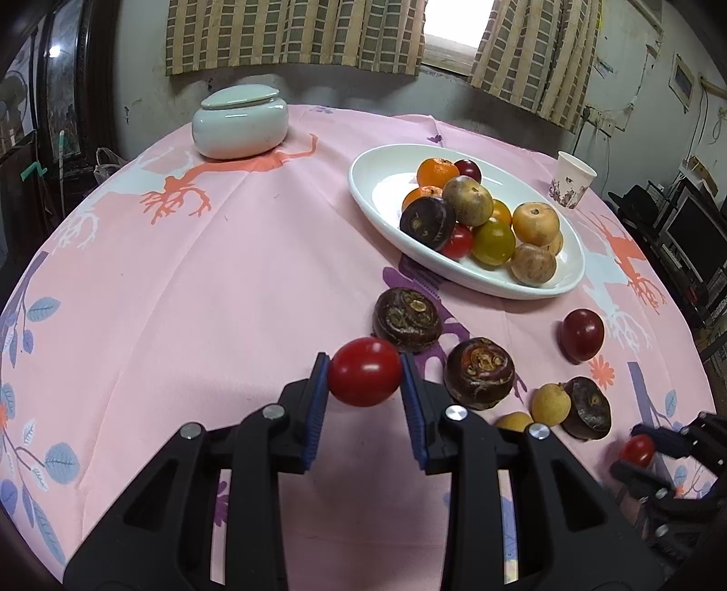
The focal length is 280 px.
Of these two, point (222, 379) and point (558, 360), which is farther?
point (558, 360)

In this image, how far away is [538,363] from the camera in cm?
16.6

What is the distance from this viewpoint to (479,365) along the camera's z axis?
0.453 ft

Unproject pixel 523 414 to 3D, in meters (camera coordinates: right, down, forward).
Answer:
(0.086, 0.068, 0.121)

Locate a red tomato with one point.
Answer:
(365,378)

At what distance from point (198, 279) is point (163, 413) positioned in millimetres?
96

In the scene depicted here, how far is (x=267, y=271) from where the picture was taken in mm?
185

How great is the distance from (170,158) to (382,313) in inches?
14.45

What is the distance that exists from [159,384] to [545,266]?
274mm

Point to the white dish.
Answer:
(364, 182)

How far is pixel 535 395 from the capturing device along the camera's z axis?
0.142 meters

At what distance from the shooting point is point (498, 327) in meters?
0.181

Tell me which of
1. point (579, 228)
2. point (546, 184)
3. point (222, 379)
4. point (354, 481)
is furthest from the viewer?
point (546, 184)

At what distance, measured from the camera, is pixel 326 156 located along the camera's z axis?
0.321 metres

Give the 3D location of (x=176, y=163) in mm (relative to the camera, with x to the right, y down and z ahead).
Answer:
(-249, -167, 285)

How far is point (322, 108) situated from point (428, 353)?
1.684 feet

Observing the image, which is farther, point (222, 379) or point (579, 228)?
point (579, 228)

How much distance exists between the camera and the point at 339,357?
109 millimetres

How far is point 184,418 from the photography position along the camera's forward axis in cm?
11.3
